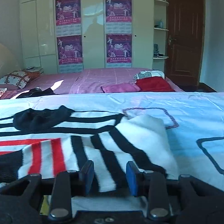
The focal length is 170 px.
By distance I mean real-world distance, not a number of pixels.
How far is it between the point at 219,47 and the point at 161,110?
297.1cm

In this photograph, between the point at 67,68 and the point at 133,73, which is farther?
the point at 67,68

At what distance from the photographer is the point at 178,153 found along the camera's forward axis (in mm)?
275

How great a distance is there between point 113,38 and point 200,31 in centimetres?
181.0

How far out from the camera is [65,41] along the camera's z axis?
239.7 cm

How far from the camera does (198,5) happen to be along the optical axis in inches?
98.56

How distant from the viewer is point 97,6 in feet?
7.107

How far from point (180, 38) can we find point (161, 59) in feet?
2.016

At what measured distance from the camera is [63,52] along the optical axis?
8.092 feet

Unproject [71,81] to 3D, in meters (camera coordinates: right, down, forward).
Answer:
(-0.422, -0.329, 1.739)

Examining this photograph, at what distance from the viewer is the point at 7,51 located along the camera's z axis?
187.1 cm

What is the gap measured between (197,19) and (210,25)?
0.294 meters

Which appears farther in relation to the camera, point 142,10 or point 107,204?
point 142,10

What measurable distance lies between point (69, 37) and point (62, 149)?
98.11 inches

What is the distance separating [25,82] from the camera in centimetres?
170.2

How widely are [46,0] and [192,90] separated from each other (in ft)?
9.663

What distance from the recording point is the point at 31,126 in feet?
1.138

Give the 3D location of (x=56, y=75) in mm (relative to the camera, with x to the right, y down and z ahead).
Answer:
(-694, -470, 2039)

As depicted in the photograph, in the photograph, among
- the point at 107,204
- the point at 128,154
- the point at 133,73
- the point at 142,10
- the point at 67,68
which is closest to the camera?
the point at 107,204

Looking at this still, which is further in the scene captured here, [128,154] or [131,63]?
[131,63]

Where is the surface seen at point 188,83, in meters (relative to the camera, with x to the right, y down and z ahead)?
(1.568, -0.604, 3.215)

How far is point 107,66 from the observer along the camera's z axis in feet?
8.548

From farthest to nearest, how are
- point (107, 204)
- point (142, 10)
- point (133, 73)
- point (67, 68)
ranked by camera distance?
point (67, 68), point (142, 10), point (133, 73), point (107, 204)
